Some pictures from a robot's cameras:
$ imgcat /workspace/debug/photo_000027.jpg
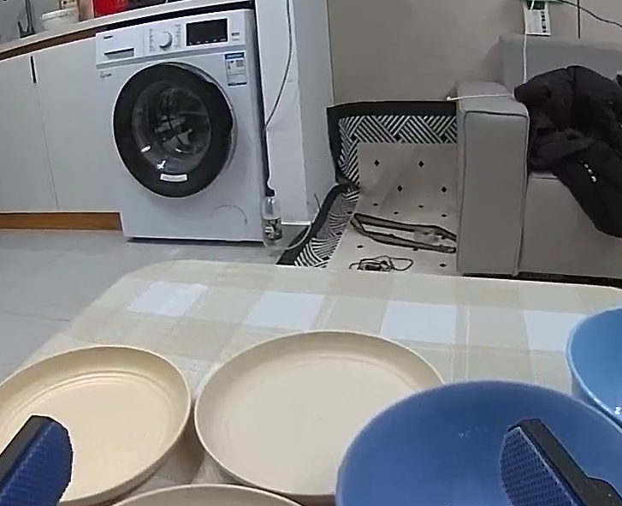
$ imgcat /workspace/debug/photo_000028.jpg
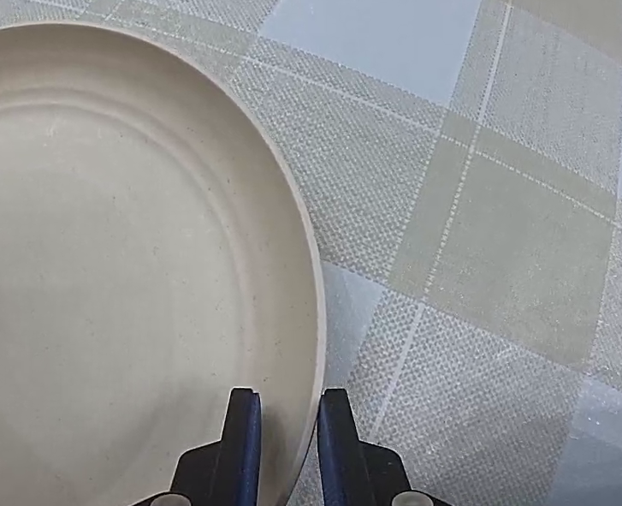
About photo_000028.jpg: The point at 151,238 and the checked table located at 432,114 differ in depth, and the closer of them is the point at 151,238.
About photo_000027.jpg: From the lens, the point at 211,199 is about 2.0 m away.
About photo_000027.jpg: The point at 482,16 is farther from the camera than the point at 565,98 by 0.6 m.
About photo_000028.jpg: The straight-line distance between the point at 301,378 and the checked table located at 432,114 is 0.1 m.
